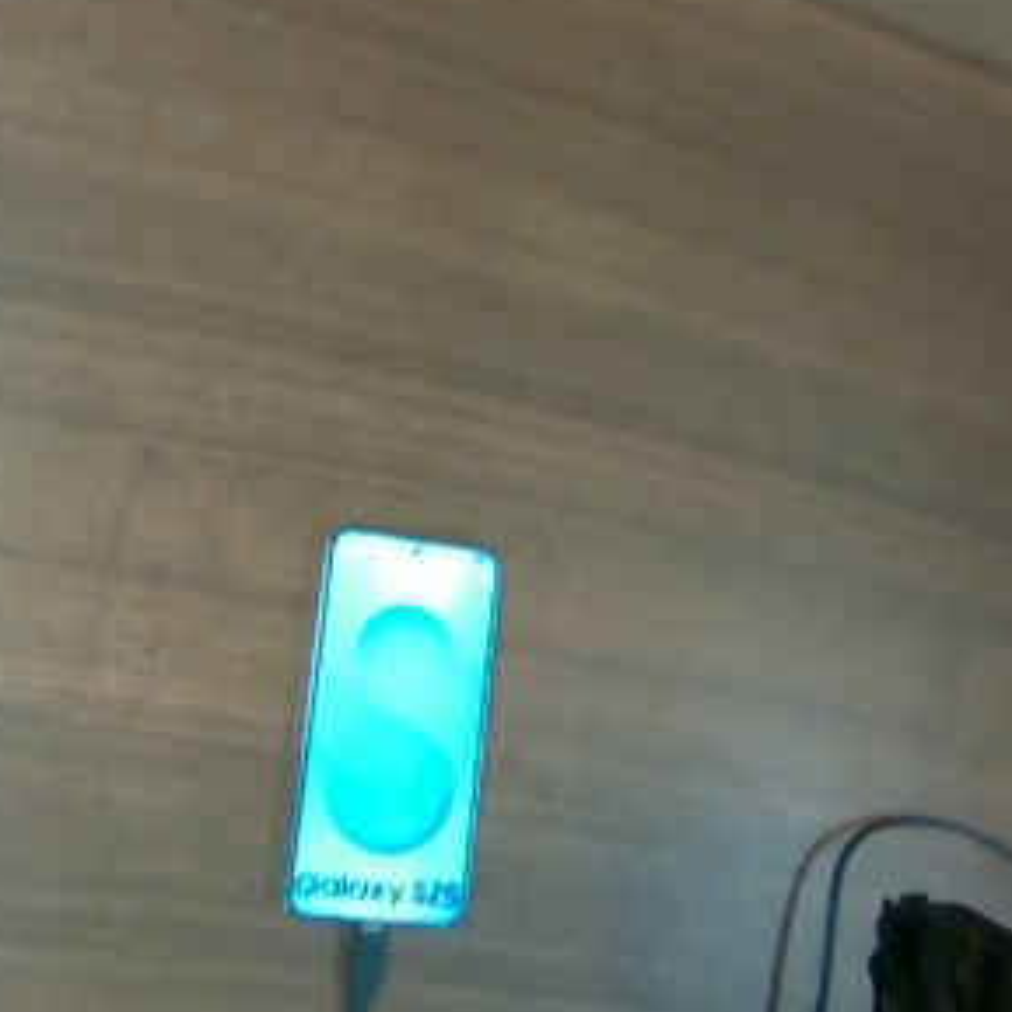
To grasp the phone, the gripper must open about 7 cm.
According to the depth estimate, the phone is 44 cm from the camera.
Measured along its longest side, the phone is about 14 cm.
